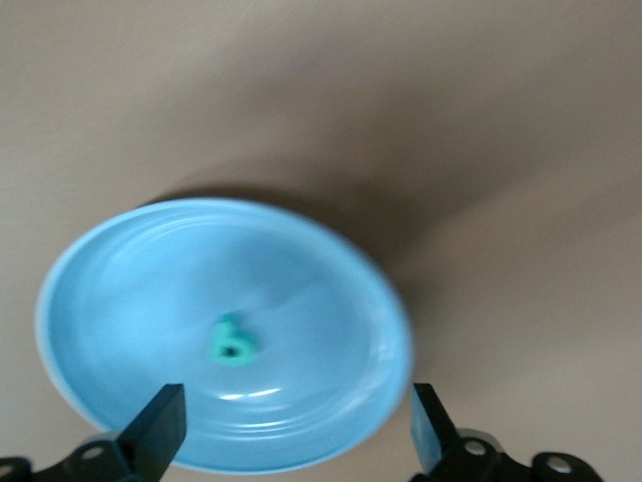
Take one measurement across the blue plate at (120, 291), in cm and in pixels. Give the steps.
Actual size ≈ 19.3 cm
Edge pixels: (59, 259), (393, 411)
Size in the image = √((393 − 59)² + (411 − 259)²) = 367 px
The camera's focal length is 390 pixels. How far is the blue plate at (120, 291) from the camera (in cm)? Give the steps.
Depth = focal length × actual size / size in the image = 390 × 19.3 / 367 = 20.5 cm
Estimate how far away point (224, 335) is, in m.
0.221
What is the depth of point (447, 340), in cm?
23.8
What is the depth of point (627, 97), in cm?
17.3
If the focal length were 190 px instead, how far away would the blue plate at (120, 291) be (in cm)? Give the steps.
Depth = focal length × actual size / size in the image = 190 × 19.3 / 367 = 10.0 cm
